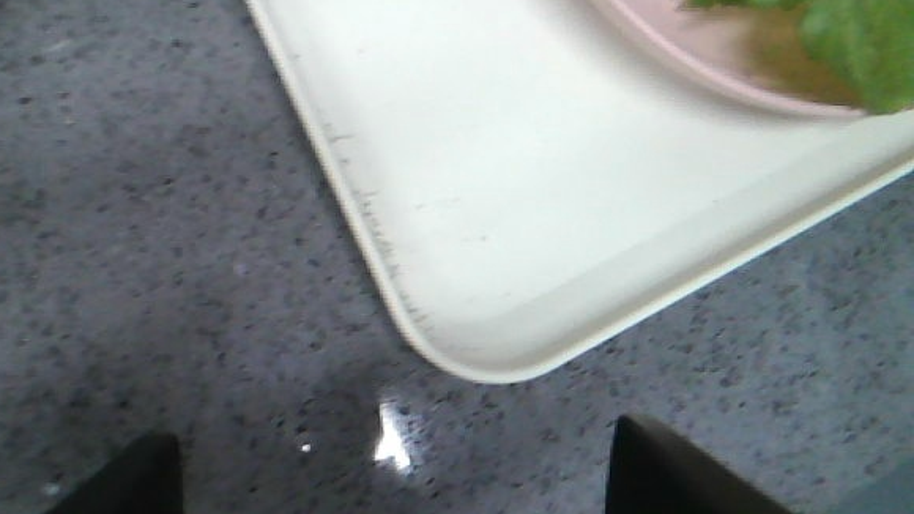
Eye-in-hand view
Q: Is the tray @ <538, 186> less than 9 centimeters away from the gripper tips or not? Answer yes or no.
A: no
